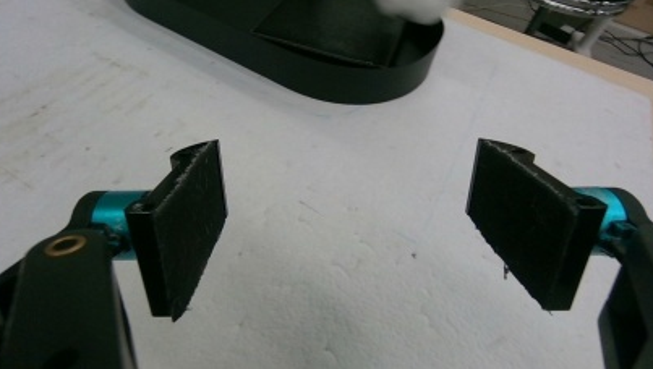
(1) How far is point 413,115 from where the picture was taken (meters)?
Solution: Around 0.248 meters
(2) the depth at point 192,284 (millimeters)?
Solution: Around 86 millimeters
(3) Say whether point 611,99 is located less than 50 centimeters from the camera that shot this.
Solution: Yes
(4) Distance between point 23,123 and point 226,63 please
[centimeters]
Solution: Around 13.0 centimeters
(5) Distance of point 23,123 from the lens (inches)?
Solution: Around 7.9 inches
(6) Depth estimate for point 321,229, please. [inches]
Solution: Around 7.2 inches
